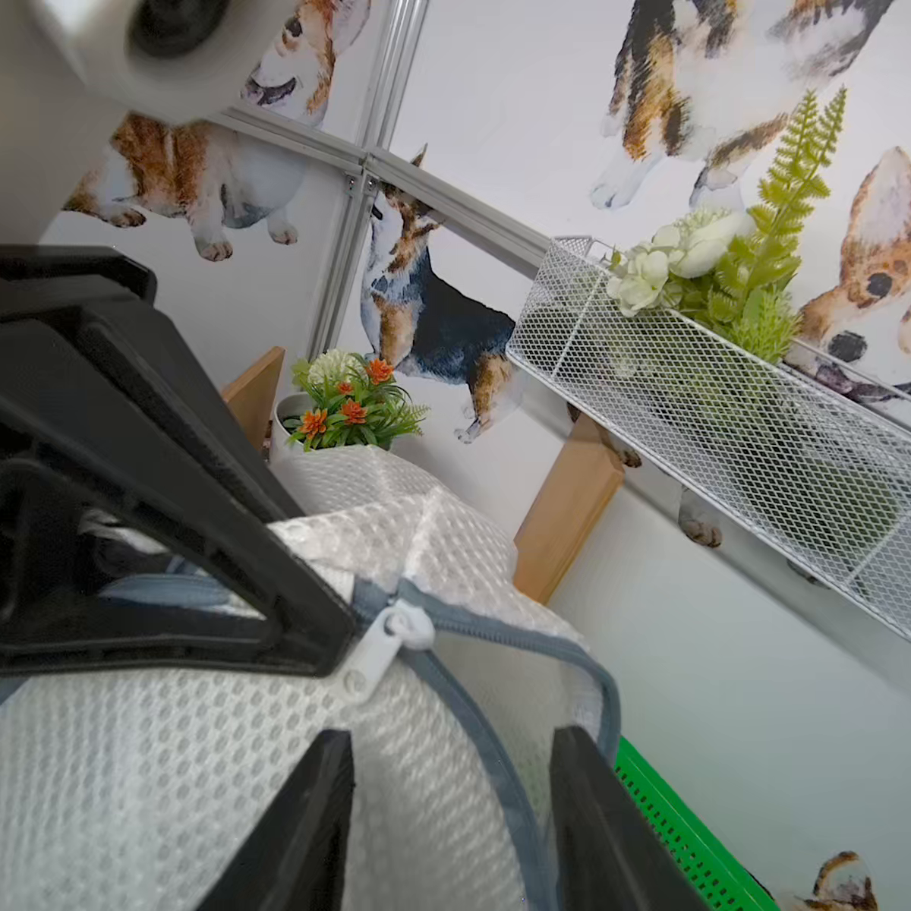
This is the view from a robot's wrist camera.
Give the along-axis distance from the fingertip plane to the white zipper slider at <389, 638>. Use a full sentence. Along where the gripper points, the separation between its tips and the white zipper slider at <389, 638> is 1.7 cm.
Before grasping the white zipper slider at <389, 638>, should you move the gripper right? nope
